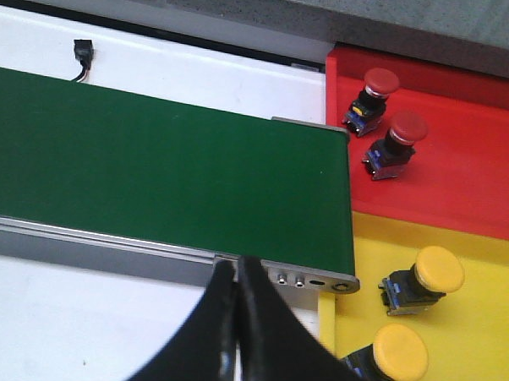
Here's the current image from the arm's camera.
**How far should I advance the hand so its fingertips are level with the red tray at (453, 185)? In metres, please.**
about 0.348 m

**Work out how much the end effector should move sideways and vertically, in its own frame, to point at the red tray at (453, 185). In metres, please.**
right: 0.242 m; down: 0.105 m

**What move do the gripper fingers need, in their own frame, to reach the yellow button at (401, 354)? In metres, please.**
right: 0.105 m; down: 0.136 m; forward: 0.122 m

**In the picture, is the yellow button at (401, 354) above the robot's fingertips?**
no

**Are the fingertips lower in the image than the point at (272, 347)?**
no

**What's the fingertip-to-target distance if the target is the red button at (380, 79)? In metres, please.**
about 0.390 m

